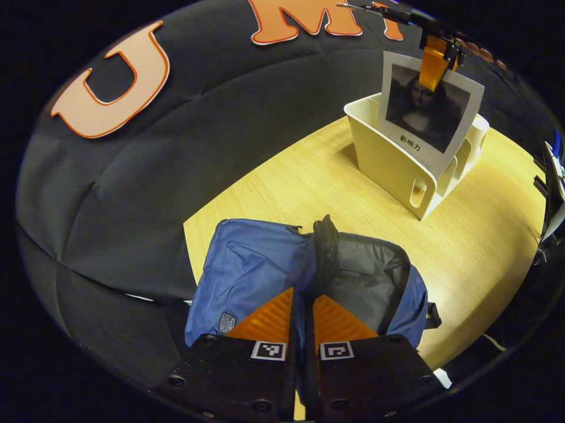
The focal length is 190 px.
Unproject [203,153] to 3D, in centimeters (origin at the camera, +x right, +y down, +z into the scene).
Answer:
(-22.6, -18.8, 47.8)

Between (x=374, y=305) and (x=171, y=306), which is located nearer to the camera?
(x=374, y=305)

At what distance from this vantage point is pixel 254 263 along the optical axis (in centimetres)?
32.6

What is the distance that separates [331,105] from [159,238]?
0.804m

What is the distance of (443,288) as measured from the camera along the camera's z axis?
0.240m

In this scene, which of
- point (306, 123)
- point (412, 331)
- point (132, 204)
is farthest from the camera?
point (306, 123)

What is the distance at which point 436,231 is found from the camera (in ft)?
1.004

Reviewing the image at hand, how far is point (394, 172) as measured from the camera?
32.4 cm

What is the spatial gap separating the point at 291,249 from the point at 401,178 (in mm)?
266

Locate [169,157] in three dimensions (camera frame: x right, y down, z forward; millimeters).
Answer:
(-308, -166, 428)

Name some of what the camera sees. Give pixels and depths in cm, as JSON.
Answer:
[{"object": "table", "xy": [284, 182], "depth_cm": 55.5}, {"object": "blue schoolbag", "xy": [249, 270], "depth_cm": 32.2}]

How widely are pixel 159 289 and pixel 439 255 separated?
843mm

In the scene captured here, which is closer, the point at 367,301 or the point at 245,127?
the point at 367,301

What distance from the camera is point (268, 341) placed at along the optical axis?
0.071m

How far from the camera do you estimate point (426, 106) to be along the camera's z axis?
18.5cm

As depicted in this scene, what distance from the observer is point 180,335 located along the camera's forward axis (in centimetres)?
38.8

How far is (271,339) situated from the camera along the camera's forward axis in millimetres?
73

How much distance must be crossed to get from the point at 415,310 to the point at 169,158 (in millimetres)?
673
